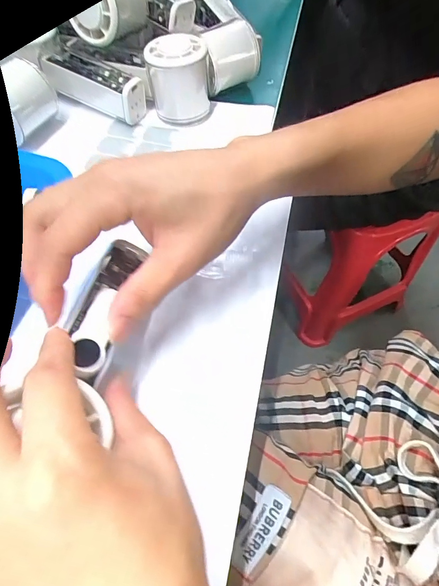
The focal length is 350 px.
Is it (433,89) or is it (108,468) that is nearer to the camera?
(108,468)

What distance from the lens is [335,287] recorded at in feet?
2.836

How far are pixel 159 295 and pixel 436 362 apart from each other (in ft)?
1.083

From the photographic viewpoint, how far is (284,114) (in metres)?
0.587

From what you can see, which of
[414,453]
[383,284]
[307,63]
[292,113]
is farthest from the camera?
[383,284]

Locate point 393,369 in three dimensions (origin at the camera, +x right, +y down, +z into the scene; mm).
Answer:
(176, 77, 354)

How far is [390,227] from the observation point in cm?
68.7

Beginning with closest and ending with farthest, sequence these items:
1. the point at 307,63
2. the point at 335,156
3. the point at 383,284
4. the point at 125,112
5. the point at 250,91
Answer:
the point at 335,156
the point at 125,112
the point at 250,91
the point at 307,63
the point at 383,284

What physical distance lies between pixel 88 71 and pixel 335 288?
70.2 cm

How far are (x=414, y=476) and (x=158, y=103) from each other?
1.349 ft

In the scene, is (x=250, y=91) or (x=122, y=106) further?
(x=250, y=91)

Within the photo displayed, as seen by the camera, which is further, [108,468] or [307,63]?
[307,63]

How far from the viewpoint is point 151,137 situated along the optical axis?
13.49 inches

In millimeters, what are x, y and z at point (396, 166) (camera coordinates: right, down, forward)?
(125, -89, 247)

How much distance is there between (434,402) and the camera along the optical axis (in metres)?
0.335

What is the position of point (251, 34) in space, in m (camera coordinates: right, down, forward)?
(0.032, -0.259, 0.352)

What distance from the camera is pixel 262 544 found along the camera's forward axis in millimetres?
250

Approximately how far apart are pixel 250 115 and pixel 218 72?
0.052 m

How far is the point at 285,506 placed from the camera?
10.32 inches

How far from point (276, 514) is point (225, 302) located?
0.160 meters

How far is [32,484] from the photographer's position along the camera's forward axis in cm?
10.5

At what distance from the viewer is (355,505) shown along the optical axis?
293 millimetres

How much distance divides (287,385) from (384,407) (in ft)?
0.318
